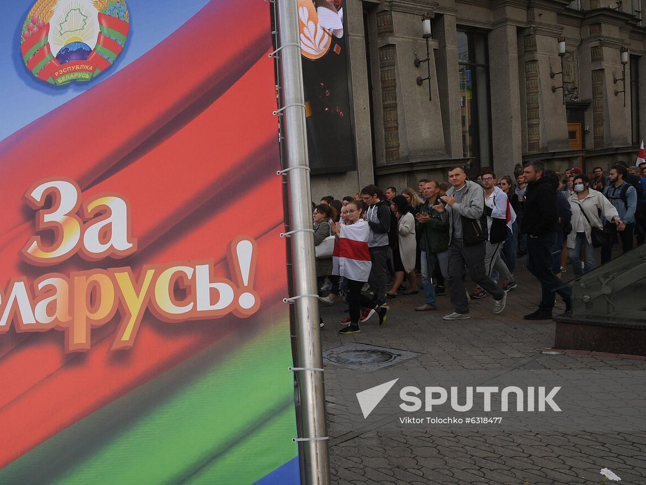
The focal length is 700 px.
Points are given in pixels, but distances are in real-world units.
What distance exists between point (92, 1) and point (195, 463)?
1486 millimetres

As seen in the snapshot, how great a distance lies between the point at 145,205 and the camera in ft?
7.00

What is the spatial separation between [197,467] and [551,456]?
3062mm

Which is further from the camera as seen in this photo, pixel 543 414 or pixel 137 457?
pixel 543 414

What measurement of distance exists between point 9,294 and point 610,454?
3.78 m

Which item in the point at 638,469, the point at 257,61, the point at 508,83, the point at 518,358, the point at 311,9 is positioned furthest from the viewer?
the point at 508,83

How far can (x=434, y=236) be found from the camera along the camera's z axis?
9.60m

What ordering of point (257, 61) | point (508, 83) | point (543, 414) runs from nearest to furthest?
point (257, 61) → point (543, 414) → point (508, 83)

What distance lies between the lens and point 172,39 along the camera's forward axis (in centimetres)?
215

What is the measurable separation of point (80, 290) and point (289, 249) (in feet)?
2.21

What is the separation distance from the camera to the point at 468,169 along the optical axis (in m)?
18.1

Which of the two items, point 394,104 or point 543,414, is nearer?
point 543,414

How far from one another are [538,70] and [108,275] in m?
18.9

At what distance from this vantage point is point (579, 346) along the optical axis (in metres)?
7.01

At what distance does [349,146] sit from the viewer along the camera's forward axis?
47.6ft

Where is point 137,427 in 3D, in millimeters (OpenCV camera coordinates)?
(-564, 562, 2103)

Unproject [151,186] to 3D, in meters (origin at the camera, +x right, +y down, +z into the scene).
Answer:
(-0.53, -0.17, 2.13)

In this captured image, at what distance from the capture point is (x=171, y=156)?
6.96 feet

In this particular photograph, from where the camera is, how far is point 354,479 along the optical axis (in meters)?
4.19

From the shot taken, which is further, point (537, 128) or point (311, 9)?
point (537, 128)

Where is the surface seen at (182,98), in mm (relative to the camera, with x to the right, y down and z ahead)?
(-430, -440, 2120)

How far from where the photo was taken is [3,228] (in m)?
2.22

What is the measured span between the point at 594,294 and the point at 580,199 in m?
3.40
